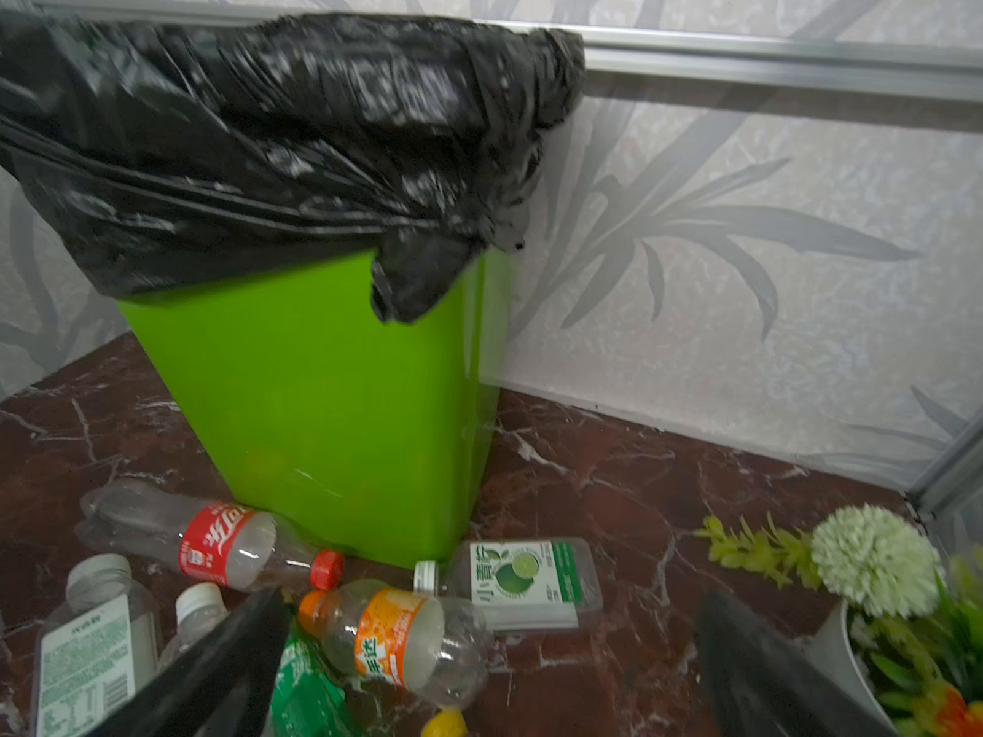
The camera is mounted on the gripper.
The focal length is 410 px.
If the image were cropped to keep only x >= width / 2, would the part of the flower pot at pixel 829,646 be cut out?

no

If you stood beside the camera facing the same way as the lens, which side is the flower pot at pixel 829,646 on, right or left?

right

